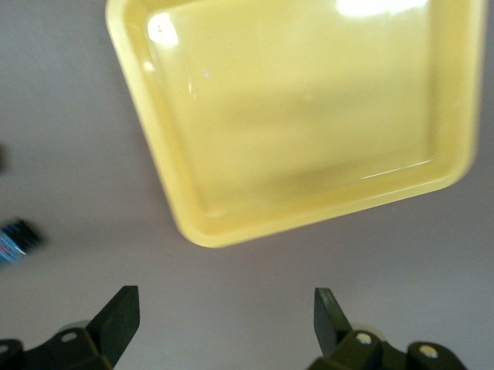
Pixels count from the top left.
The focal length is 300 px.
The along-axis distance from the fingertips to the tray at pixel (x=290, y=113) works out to sixteen centimetres.
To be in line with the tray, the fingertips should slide six centimetres to the right.
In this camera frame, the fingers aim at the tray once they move up.
